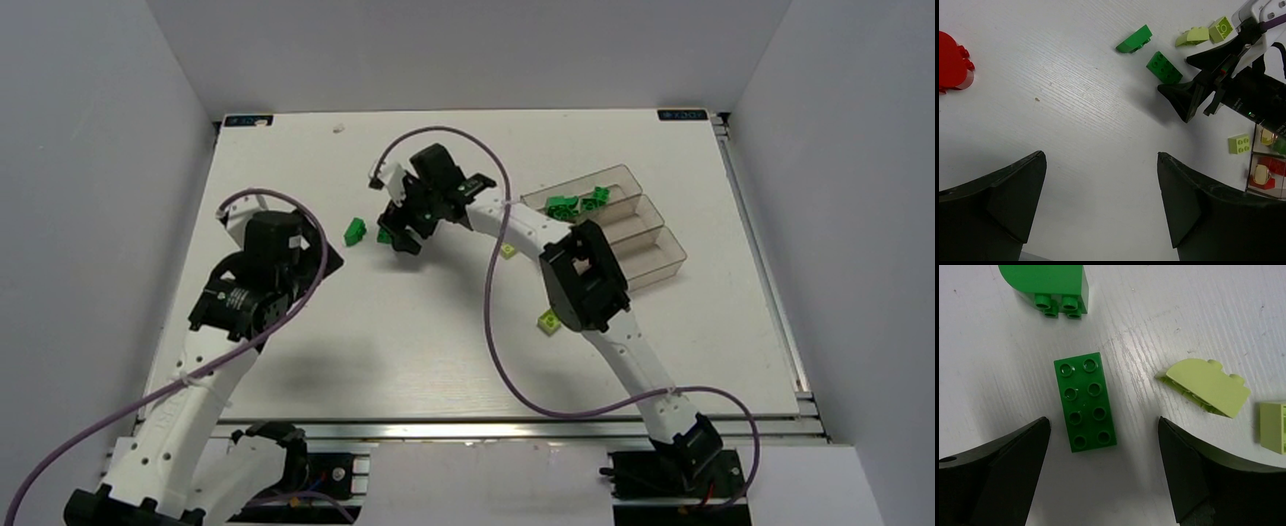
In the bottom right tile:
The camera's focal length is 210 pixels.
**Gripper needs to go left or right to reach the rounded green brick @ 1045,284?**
left

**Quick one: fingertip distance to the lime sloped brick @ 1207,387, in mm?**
approximately 71 millimeters

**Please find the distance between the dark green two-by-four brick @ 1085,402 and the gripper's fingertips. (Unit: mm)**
approximately 21 millimeters

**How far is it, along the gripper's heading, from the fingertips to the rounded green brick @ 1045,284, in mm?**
approximately 39 millimeters

